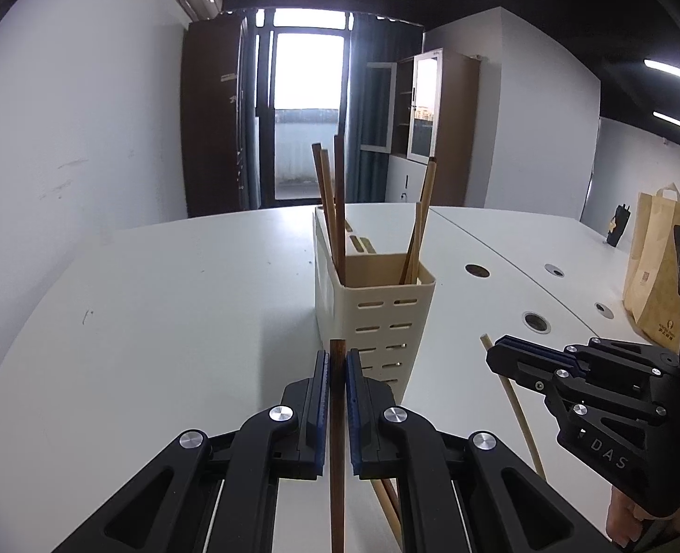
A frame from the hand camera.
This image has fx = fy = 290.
Question: how far is the surface at (415, 117) from the surface at (442, 364) in real life
Answer: Straight line: 253.6 cm.

Question: The surface at (471, 444) is how far from the camera?
Answer: I'd estimate 6.2 cm.

Question: Depth estimate for the surface at (124, 289), please.
Answer: The camera is 45.9 cm from the surface at (124, 289).

